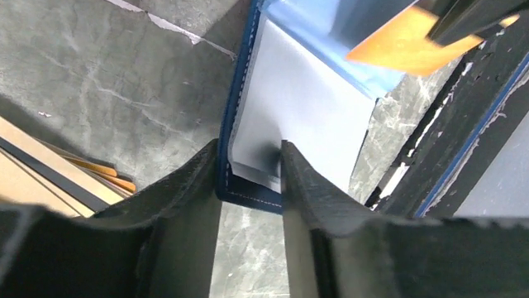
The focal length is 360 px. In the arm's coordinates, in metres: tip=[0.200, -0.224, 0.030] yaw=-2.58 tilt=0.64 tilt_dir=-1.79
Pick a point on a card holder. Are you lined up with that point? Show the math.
Card holder: pixel (256, 195)
Spot straight below the gripper: (249, 146)
Gap right in the picture ≈ -0.001 m
Gap up in the picture ≈ -0.020 m
Picture right, in the arm's axes = (cos(yaw), sin(yaw)) = (cos(-2.58), sin(-2.58)) = (-0.846, -0.533)
Picture up, in the arm's axes = (-sin(yaw), cos(yaw)) = (0.533, -0.846)
Move = gap right · picture right + gap up · picture up = -0.001 · (-0.846, -0.533) + (-0.020) · (0.533, -0.846) = (-0.010, 0.017) m
Goal = tip + move = (0.200, -0.224) + (-0.010, 0.017) = (0.190, -0.207) m
Distance to move = √((-0.010)² + 0.017²) = 0.01972 m
Lined up (within 0.02 m)? 0.01972 < 0.02, so yes
